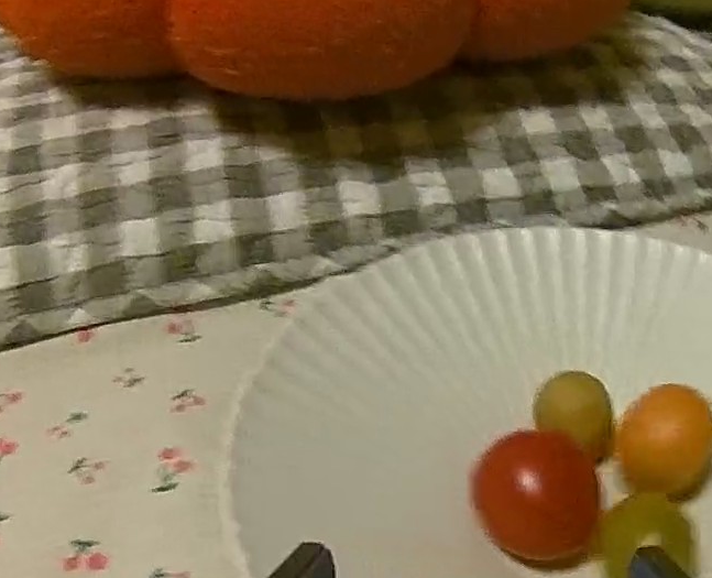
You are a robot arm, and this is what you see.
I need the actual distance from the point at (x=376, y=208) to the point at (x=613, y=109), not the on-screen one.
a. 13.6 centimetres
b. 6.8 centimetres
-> a. 13.6 centimetres
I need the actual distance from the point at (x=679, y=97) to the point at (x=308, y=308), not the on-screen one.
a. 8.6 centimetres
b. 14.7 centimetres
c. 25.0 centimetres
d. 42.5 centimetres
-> c. 25.0 centimetres
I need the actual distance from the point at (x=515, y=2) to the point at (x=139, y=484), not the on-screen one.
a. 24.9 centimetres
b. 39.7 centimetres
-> a. 24.9 centimetres
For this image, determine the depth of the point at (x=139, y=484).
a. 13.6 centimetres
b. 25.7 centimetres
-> b. 25.7 centimetres
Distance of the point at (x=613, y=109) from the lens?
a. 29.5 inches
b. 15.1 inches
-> b. 15.1 inches
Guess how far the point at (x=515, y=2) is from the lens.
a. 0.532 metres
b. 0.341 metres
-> b. 0.341 metres
